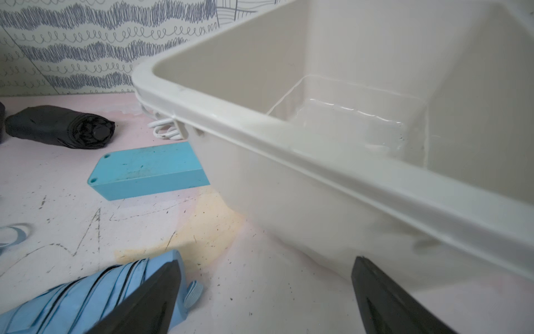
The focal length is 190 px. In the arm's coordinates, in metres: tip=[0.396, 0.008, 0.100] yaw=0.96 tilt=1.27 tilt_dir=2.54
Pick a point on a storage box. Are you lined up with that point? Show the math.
Storage box: pixel (288, 138)
Spot straight below the gripper: (267, 307)
Gap right in the image ≈ 0.009 m
Gap up in the image ≈ 0.020 m
Image right, in the arm's axes = (cos(yaw), sin(yaw)) = (cos(0.96), sin(0.96)) = (0.574, 0.819)
Image up, in the arm's axes = (-sin(yaw), cos(yaw)) = (-0.819, 0.574)
Move = gap right * image right + gap up * image up = 0.009 * (0.574, 0.819) + 0.020 * (-0.819, 0.574) = (-0.011, 0.019) m
Target = tip + move = (0.396, 0.008) + (-0.011, 0.019) = (0.385, 0.027) m
Length of the move = sqrt((-0.011)^2 + 0.019^2) = 0.022 m
Lined up (within 0.02 m)? 0.022 >= 0.02, so no
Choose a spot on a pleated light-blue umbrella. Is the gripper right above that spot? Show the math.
Pleated light-blue umbrella: pixel (86, 295)
Spot straight below the gripper: (267, 307)
Gap right in the image ≈ -0.128 m
Gap up in the image ≈ 0.000 m
Image right, in the arm's axes = (cos(yaw), sin(yaw)) = (cos(0.96), sin(0.96)) = (0.574, 0.819)
Image up, in the arm's axes = (-sin(yaw), cos(yaw)) = (-0.819, 0.574)
Move = gap right * image right + gap up * image up = -0.128 * (0.574, 0.819) + 0.000 * (-0.819, 0.574) = (-0.073, -0.105) m
Target = tip + move = (0.396, 0.008) + (-0.073, -0.105) = (0.323, -0.097) m
Length of the move = sqrt((-0.073)^2 + (-0.105)^2) = 0.128 m
Lined up (within 0.02 m)? 0.128 >= 0.02, so no
